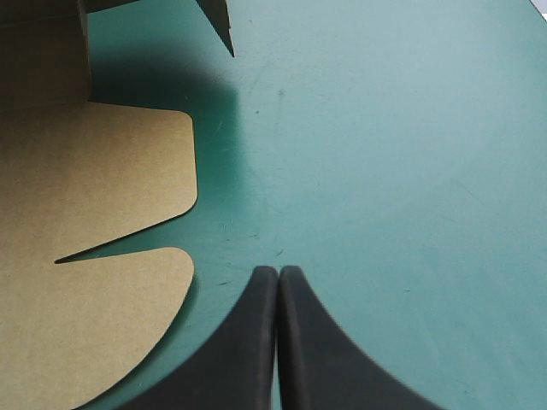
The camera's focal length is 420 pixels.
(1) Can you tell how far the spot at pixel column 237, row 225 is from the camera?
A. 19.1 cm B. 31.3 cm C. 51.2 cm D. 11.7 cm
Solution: B
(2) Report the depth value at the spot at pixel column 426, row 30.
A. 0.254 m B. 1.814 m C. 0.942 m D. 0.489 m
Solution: D
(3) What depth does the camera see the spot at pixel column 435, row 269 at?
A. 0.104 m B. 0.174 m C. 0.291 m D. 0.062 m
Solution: C
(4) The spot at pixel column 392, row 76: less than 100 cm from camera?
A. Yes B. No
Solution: A
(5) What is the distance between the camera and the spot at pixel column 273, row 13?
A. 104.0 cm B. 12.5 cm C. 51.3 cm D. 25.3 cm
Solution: C
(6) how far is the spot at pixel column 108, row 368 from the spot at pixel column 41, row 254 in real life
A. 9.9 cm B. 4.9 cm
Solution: A
